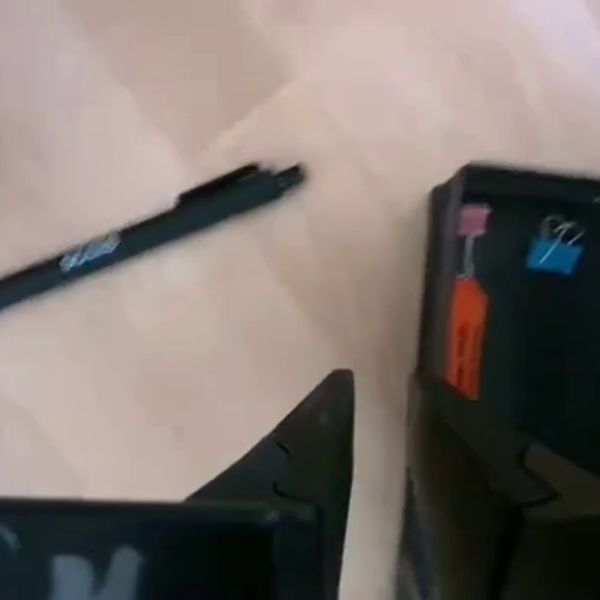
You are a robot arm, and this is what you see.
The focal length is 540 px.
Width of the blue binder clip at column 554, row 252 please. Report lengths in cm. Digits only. 1.6
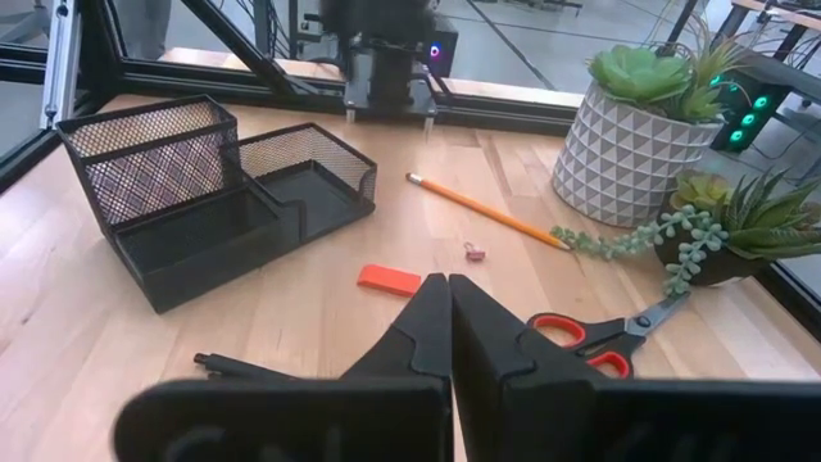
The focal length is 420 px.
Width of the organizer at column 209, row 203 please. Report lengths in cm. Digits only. 14.3
